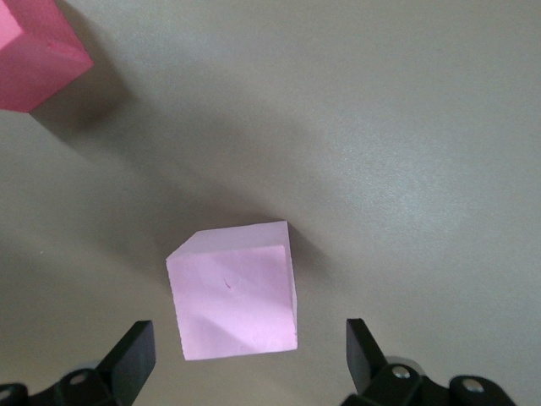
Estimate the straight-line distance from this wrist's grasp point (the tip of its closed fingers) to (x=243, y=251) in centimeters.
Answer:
3.6

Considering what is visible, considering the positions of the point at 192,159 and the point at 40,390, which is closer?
the point at 192,159

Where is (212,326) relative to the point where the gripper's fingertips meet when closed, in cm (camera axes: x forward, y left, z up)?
(1.1, 2.1, -0.6)

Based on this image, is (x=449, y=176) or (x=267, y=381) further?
(x=267, y=381)

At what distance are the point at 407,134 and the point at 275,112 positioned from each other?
0.286 feet

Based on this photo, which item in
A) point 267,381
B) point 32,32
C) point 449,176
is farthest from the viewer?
point 267,381

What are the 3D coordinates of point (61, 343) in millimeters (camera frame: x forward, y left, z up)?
(249, 162, -107)

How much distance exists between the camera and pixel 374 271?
0.228 metres

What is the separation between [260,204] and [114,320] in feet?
0.467

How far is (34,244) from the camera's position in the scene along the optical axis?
23.7 cm

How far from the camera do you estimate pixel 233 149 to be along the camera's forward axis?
0.720 ft

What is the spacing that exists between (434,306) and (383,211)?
0.079 m

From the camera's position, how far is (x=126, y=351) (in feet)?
0.394

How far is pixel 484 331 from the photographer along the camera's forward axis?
23.2 centimetres

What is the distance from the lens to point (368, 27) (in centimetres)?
20.3

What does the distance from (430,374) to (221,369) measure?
156 millimetres

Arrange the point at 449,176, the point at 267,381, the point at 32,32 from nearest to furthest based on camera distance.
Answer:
the point at 32,32
the point at 449,176
the point at 267,381

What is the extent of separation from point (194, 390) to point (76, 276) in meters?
0.124

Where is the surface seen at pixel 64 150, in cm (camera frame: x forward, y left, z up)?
(22.5, 14.4, 3.8)

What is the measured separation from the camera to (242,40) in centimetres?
20.8

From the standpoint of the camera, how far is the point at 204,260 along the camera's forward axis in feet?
0.558

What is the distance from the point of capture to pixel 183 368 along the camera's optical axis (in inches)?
9.75

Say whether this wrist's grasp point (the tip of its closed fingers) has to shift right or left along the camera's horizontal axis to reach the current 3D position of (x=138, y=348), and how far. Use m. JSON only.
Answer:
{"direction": "left", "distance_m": 0.044}

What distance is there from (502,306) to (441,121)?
0.451ft

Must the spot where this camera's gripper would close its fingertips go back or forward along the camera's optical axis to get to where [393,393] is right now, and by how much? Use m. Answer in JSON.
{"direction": "back", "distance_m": 0.070}

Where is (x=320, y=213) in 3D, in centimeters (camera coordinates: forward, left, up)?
(22.4, -3.3, -0.6)
